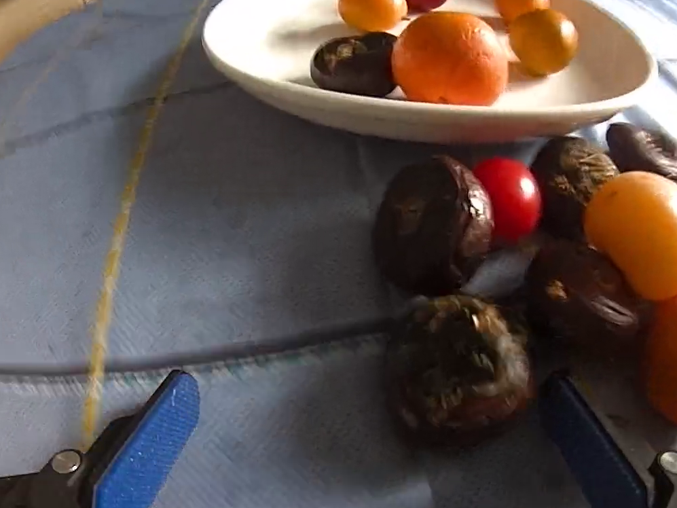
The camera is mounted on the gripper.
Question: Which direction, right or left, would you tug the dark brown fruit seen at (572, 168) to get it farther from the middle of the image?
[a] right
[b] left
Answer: [a] right

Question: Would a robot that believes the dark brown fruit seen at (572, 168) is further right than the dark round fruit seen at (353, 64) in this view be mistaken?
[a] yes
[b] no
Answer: [b] no

